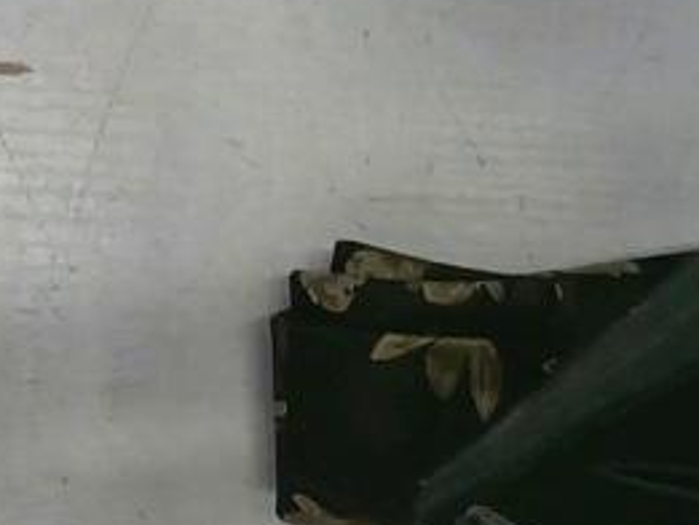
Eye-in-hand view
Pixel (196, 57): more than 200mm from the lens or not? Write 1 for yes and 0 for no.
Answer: 1
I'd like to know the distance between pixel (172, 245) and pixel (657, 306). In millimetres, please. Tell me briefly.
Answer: About 131mm apart.
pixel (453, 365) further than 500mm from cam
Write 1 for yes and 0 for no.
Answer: 0
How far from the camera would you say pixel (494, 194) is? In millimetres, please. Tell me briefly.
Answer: 308mm or so.
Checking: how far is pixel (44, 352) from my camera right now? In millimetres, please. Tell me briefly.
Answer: Maybe 257mm.
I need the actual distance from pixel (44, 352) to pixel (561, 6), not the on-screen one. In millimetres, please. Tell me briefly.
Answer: Approximately 173mm.
